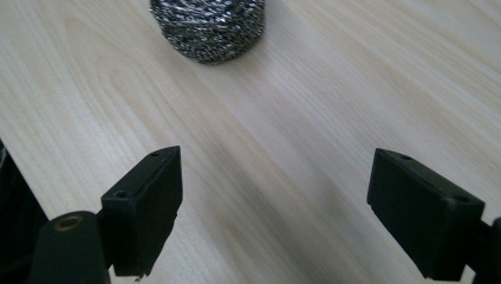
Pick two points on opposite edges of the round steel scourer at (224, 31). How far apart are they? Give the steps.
True span ~ 5.1 cm
Endpoints: (162, 31), (262, 31)
Span in pixels = 262 - 162 = 100 px
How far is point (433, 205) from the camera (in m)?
0.065
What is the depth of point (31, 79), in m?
0.151
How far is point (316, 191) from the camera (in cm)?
12.7
